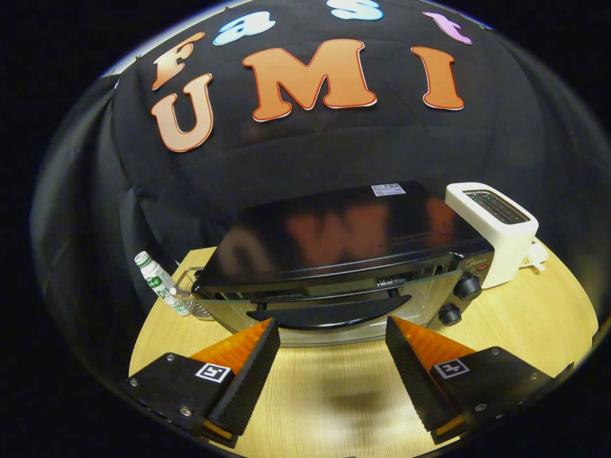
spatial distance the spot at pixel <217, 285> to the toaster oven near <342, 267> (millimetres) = 120
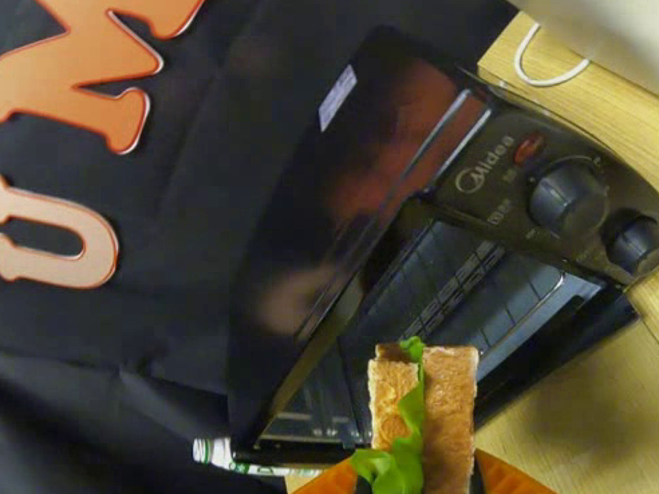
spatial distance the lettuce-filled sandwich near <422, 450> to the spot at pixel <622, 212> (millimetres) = 154
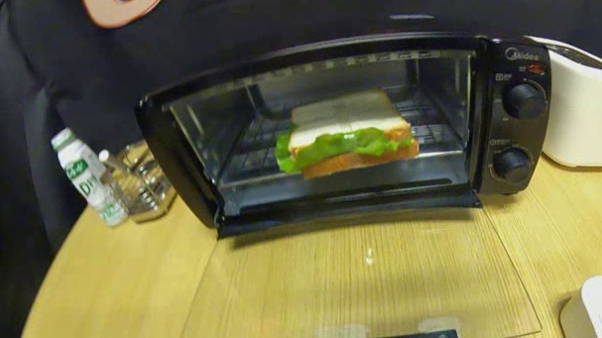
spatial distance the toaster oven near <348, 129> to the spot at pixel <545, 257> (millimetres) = 217
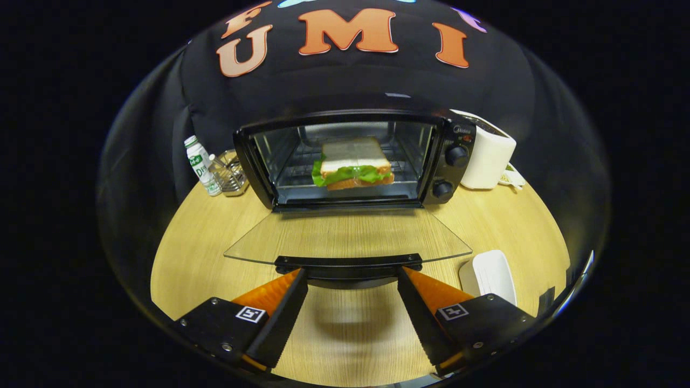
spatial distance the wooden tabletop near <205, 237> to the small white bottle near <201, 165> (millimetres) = 186
